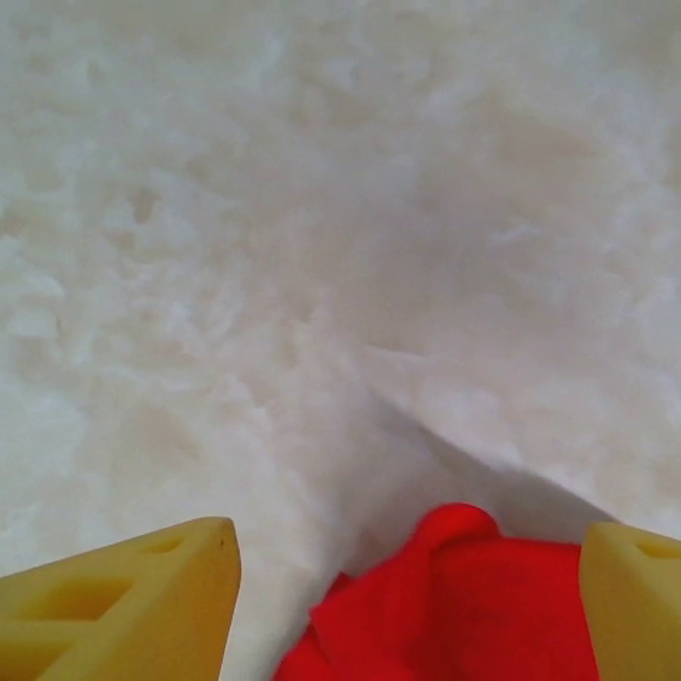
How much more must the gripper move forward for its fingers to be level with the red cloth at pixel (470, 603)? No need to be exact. I'd say 5 cm.
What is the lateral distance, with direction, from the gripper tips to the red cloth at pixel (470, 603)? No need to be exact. 2 cm to the right, more or less.
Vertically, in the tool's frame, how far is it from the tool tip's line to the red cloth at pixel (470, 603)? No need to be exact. Estimate: 8 cm down.
